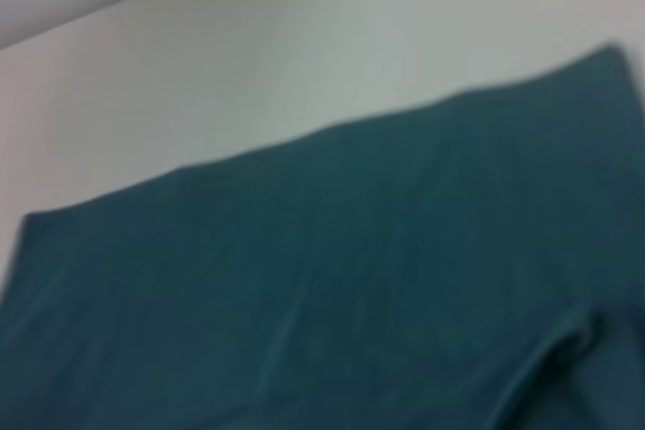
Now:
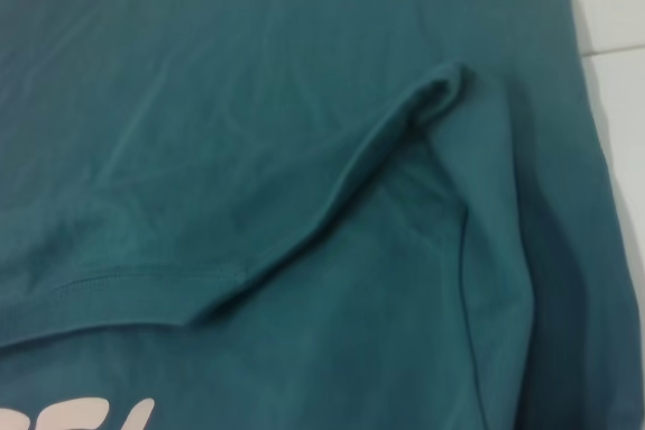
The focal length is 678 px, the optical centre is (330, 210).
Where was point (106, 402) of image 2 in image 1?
out of view
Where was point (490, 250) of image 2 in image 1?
out of view
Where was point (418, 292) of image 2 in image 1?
out of view
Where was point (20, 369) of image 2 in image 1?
out of view
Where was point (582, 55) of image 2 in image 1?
out of view
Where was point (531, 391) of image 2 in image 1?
out of view
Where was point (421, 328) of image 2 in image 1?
out of view
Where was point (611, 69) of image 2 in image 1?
out of view
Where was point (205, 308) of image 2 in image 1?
out of view
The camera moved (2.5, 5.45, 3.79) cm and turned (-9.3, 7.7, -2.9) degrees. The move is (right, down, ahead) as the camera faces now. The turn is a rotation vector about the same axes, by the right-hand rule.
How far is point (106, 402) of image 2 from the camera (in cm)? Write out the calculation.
In image 1: out of view, so can't triangulate
Estimated depth: about 27.9 cm
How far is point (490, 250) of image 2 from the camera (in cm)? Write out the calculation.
In image 1: out of view, so can't triangulate
Estimated depth: about 26.4 cm
